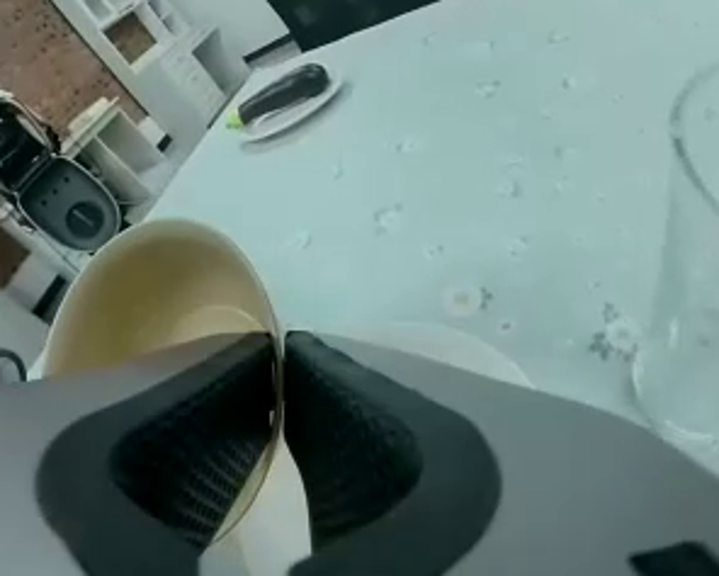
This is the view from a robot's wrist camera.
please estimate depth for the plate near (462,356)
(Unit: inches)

7.5

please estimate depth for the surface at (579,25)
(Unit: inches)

10.6

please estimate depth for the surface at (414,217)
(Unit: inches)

10.2

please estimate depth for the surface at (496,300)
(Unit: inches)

8.1

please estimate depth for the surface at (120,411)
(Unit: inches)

2.8

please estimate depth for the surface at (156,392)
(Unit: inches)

3.0

